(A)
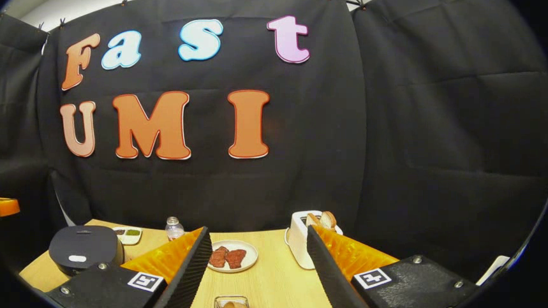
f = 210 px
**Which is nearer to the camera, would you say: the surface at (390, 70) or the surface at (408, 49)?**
The surface at (408, 49).

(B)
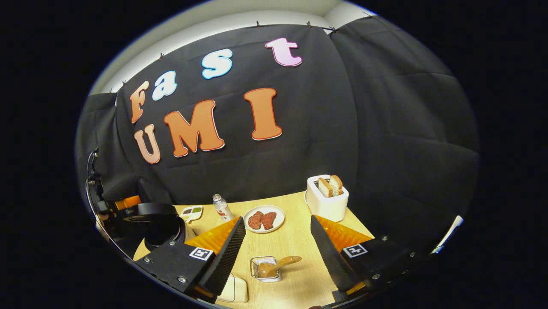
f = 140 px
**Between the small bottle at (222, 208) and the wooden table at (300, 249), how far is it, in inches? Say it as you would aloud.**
Sixteen inches.

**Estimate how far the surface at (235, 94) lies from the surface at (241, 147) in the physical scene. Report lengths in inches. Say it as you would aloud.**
Thirteen inches.

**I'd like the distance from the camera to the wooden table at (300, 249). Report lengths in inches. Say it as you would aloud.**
Sixteen inches.

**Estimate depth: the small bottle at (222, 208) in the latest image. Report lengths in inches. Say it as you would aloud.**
Twenty-two inches.

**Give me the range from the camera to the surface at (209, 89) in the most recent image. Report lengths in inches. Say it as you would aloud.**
Twenty-four inches.

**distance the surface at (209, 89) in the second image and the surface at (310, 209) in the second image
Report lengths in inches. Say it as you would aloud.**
Thirty-six inches.

